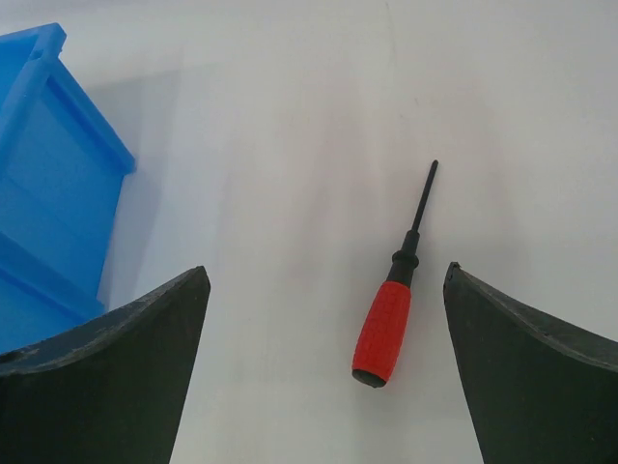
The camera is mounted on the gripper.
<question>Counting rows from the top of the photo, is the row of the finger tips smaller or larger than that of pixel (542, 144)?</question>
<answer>larger</answer>
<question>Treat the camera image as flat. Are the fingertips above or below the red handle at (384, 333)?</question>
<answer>above</answer>
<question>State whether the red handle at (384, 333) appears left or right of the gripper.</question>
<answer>right</answer>
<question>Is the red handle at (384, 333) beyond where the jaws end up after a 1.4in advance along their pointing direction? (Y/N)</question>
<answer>N</answer>
